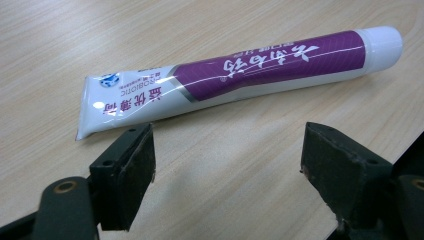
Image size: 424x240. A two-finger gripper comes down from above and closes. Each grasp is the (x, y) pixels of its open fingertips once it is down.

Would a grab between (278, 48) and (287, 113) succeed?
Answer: Yes

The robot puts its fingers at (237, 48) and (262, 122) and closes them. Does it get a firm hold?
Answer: Yes

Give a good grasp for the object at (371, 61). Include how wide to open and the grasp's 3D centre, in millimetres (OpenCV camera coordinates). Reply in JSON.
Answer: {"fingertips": [[220, 48], [247, 128]], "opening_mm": 66, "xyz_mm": [13, -24, 143]}

